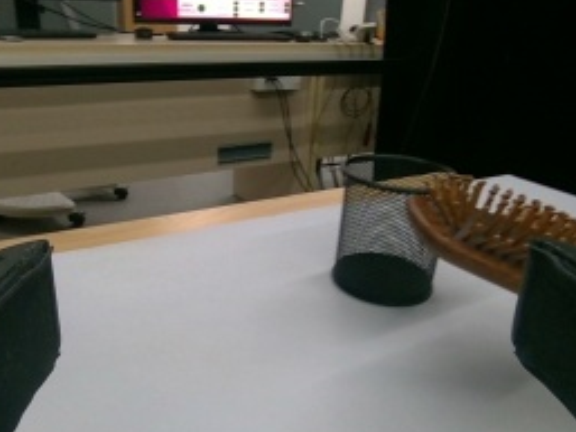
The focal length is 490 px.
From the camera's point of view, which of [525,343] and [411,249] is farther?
[411,249]

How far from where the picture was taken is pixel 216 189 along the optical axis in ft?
7.889

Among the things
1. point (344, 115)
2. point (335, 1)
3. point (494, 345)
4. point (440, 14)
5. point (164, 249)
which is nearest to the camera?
point (494, 345)

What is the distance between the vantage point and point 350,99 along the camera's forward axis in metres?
1.842

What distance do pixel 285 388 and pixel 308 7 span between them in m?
5.156

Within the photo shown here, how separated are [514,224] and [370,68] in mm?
1293

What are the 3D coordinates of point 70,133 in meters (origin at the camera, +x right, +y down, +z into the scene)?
(-0.634, -0.243, 1.361)

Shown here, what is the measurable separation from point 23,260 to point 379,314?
327mm

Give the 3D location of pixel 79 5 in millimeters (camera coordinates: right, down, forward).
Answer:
(-776, -786, 1744)

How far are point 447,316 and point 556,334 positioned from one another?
31.0 cm

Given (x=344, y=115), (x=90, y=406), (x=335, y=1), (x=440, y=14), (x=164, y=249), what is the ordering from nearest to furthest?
(x=90, y=406) → (x=164, y=249) → (x=440, y=14) → (x=344, y=115) → (x=335, y=1)

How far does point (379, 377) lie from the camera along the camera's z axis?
310 mm

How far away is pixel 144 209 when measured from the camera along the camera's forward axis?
83.11 inches

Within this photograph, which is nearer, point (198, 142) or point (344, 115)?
point (198, 142)

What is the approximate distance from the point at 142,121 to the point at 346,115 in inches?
30.45

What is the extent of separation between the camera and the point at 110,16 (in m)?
1.793

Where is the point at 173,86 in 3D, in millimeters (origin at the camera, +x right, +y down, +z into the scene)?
(-351, -397, 1465)

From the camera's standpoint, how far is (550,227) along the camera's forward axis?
28.2 cm

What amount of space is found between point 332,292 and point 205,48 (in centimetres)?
126.1

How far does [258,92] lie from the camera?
5.361 feet

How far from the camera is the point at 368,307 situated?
0.385m

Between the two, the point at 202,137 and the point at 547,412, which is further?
the point at 202,137

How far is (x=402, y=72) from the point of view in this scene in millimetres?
1592
